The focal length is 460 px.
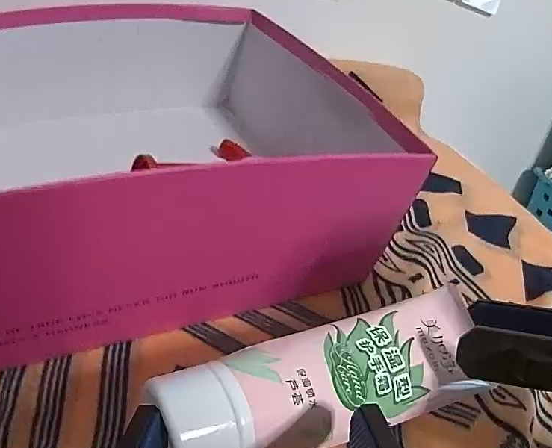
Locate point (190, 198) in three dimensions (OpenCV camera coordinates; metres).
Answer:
(-0.034, -0.010, 0.181)

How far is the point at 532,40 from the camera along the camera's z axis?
624 millimetres

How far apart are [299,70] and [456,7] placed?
33.4 centimetres

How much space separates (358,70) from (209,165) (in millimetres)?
386

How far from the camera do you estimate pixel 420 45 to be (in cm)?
54.7

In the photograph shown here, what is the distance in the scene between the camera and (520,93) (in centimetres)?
69.8

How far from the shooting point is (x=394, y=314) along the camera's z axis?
161 mm

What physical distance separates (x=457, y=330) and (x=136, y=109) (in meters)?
0.34

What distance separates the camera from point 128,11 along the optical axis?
0.33 m

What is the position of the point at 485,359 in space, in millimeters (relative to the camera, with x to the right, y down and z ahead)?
(73, 44, 142)

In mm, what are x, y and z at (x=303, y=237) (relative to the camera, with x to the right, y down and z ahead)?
(14, 7, 238)

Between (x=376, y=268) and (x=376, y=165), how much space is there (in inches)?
4.48

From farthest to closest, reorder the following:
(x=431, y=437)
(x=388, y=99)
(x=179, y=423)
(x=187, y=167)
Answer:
1. (x=388, y=99)
2. (x=431, y=437)
3. (x=187, y=167)
4. (x=179, y=423)

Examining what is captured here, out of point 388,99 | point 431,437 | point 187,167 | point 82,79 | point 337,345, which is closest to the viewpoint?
point 337,345

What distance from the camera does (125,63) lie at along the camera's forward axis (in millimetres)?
360

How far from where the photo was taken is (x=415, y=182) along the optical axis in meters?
0.25

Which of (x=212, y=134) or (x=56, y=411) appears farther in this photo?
(x=212, y=134)

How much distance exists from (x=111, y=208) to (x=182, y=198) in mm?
29

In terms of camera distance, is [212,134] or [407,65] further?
[407,65]

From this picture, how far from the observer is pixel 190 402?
10.9 cm

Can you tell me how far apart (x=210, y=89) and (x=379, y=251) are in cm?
23.4

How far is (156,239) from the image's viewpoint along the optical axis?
0.19 metres

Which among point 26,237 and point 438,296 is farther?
point 438,296
